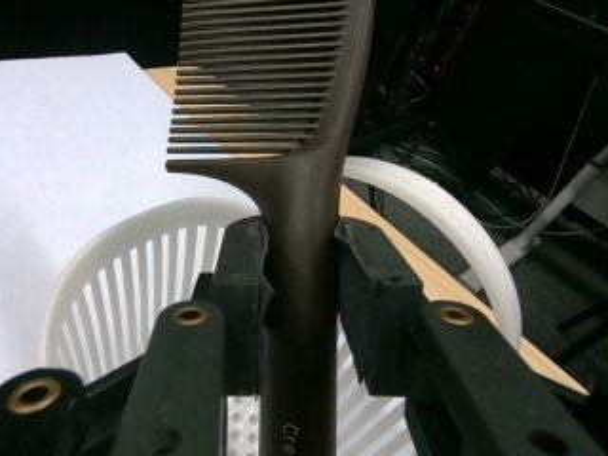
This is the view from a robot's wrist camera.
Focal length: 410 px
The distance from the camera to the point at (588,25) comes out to 0.725m.
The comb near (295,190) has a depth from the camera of 0.090m.
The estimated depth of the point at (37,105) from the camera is 0.312m.
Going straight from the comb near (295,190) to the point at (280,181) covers 0.004m.
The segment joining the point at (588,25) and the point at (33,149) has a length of 0.844m.
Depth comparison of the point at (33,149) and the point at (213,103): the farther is the point at (33,149).
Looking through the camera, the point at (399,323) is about 0.076m away.
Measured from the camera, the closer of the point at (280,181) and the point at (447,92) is the point at (280,181).
